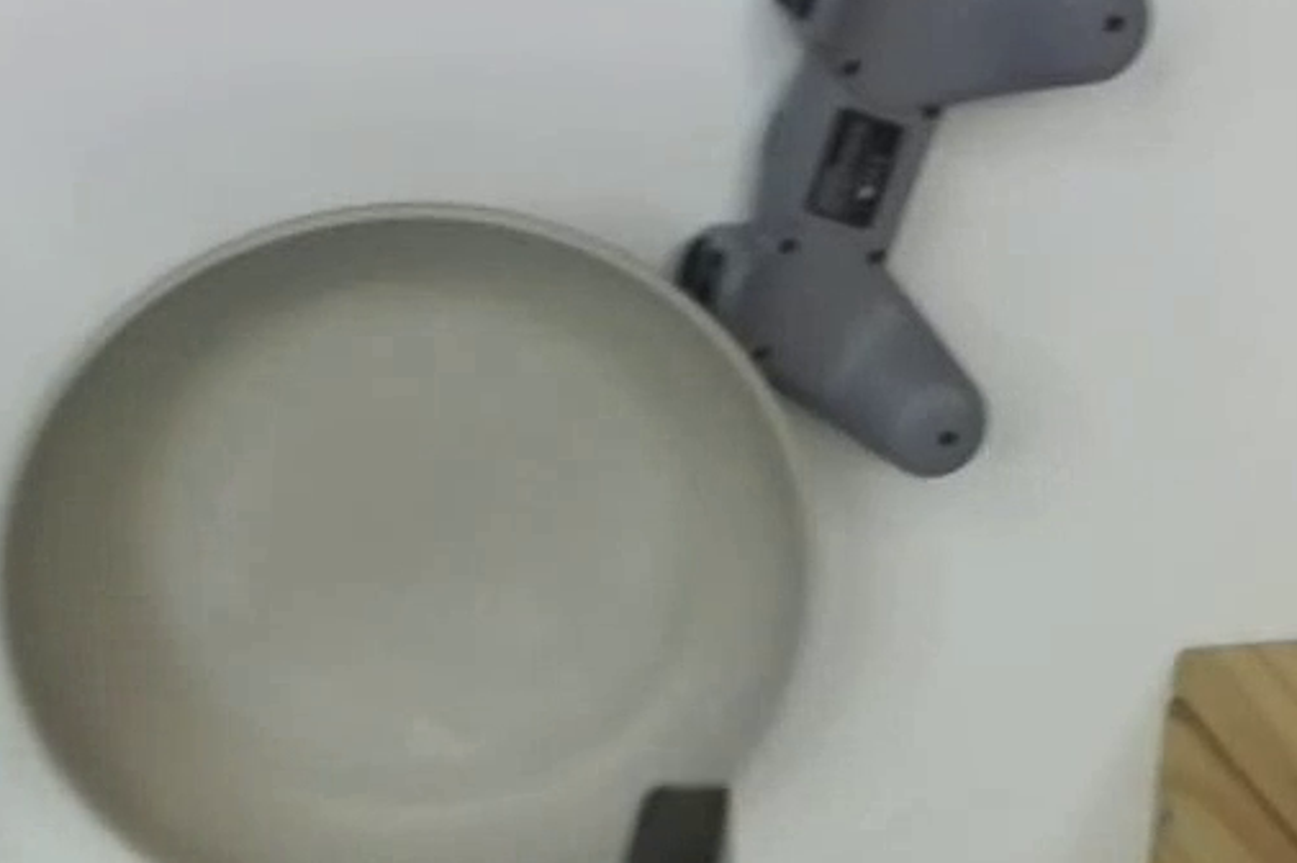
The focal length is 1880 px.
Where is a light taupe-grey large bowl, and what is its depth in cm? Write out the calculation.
Pixel: (401, 571)
Edges: (3, 571), (805, 571)
Apparent span = 805 - 3 = 802 px
Actual span ≈ 21.4 cm
Distance = focal length * actual span / apparent span = 1880 * 21.4 / 802 = 50.2 cm
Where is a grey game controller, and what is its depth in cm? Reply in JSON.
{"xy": [948, 19], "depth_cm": 49.6}
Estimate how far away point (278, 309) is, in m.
0.50
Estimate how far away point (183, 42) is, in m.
0.48
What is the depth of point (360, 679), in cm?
55.6
